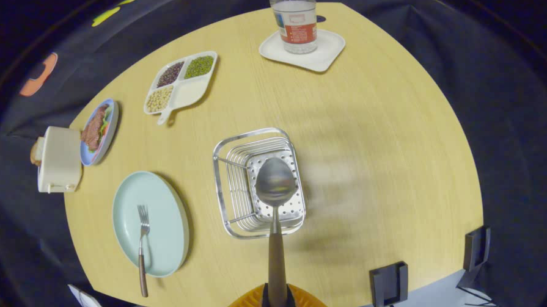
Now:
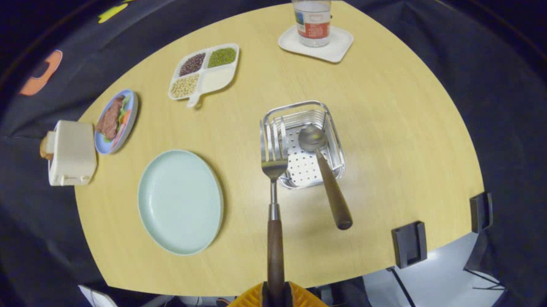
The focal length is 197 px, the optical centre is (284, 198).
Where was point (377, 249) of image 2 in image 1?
[352, 288]
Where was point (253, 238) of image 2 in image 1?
[219, 268]
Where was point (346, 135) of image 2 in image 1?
[324, 161]
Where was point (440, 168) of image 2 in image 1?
[435, 200]
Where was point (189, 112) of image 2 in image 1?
[161, 128]
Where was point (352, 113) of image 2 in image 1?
[334, 134]
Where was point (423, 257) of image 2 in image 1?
[403, 298]
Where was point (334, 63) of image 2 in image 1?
[319, 72]
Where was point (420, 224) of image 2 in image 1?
[402, 266]
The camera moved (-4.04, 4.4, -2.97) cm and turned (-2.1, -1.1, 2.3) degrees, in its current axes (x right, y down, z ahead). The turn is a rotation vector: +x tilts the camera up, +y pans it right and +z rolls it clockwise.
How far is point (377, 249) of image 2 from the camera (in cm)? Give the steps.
In image 1: (352, 288)
Lens distortion: too large to triangulate
Depth ≈ 28.4 cm
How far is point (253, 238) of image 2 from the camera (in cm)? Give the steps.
In image 1: (219, 268)
Lens distortion: too large to triangulate
Depth ≈ 31.8 cm
